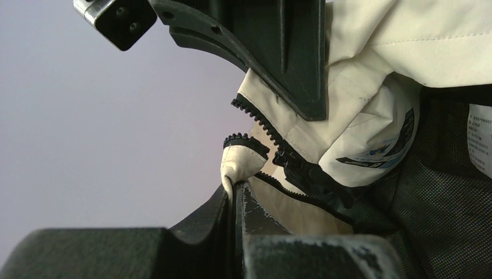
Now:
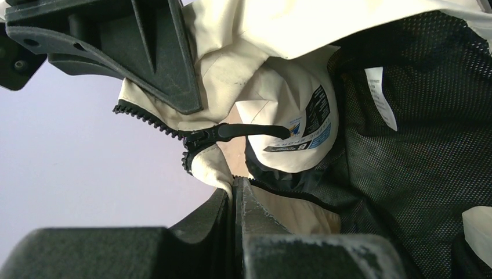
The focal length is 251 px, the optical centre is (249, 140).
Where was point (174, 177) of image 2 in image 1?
[206, 144]
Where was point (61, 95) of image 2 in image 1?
hidden
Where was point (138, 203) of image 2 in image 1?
[168, 158]
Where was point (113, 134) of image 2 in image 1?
[162, 86]
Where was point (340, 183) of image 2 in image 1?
[380, 205]
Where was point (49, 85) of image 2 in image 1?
hidden
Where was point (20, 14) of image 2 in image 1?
out of view
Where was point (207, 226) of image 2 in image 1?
on the gripper
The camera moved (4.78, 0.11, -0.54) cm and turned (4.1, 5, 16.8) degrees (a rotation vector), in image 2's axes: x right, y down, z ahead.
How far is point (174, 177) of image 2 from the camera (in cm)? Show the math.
Same point in image 1: (206, 144)
Lens distortion: small
Corrected for the turn = (206, 144) rotated by (-4.1, -5, -16.8) degrees = (189, 178)
Disparity in x = 189 - 174 = 15 px
Pixels from centre = 189 - 249 = -60 px
Depth = (focal length * move right - pixels from centre * move ahead) / disparity = (251 * 4.78 - (-60) * (-0.54)) / 15 = (1199.78 - 32.4) / 15 = 1167.38 / 15 = 77.8 cm
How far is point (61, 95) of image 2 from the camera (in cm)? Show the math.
Same point in image 1: hidden, so can't triangulate
Depth ~ 67.2 cm
